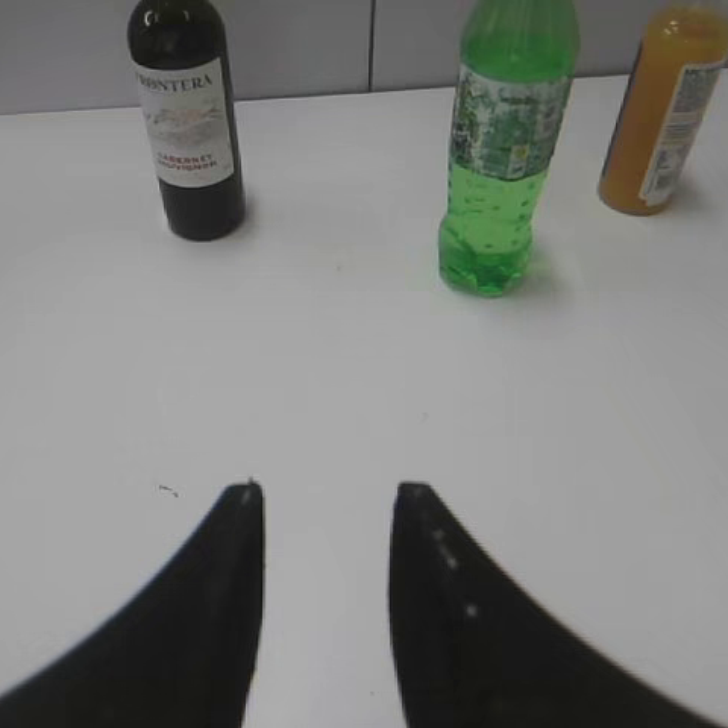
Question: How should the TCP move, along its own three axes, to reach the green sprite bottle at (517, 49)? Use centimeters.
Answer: 10 cm right, 8 cm up, 31 cm forward

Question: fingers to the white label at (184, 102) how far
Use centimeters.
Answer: about 41 cm

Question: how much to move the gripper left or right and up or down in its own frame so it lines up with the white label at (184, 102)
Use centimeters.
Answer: 9 cm left, 5 cm up

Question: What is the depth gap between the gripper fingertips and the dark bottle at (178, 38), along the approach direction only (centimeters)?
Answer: about 39 cm

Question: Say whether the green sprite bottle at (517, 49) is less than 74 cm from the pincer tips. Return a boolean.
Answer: true

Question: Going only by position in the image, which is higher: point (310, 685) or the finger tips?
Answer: the finger tips

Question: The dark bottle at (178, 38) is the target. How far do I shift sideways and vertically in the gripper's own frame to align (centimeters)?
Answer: 9 cm left, 9 cm up

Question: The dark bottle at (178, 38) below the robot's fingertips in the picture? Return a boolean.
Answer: false

